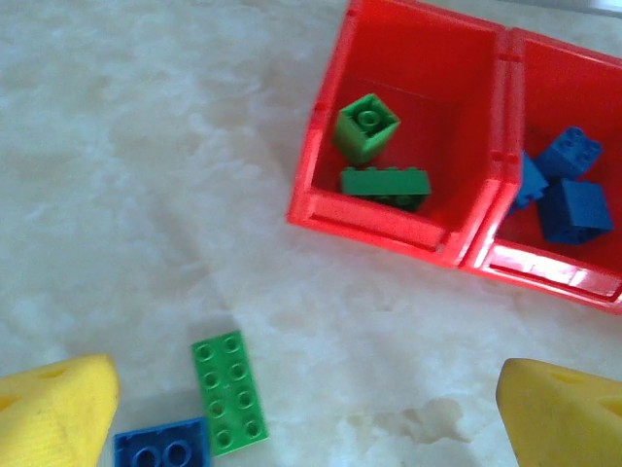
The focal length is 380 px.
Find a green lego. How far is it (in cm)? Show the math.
Location: (229, 396)
Edges: (212, 338), (241, 447)
Apparent span = √((241 − 212)² + (447 − 338)²) = 113 px
Real span ≈ 6.2 cm
Distance = focal length × real span ÷ apparent span = 380 × 6.2 ÷ 113 = 20.8 cm
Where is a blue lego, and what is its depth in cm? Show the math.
Location: (173, 445)
Edges: (114, 442), (207, 442)
Apparent span = 207 − 114 = 93 px
Real span ≈ 5.0 cm
Distance = focal length × real span ÷ apparent span = 380 × 5.0 ÷ 93 = 20.4 cm
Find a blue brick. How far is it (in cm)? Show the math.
Location: (573, 153)
Edges: (555, 141), (584, 173)
Apparent span = √((584 − 555)² + (173 − 141)²) = 43 px
Real span ≈ 3.2 cm
Distance = focal length × real span ÷ apparent span = 380 × 3.2 ÷ 43 = 28.3 cm
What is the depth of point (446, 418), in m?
0.25
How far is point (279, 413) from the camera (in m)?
0.24
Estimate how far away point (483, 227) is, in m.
0.24
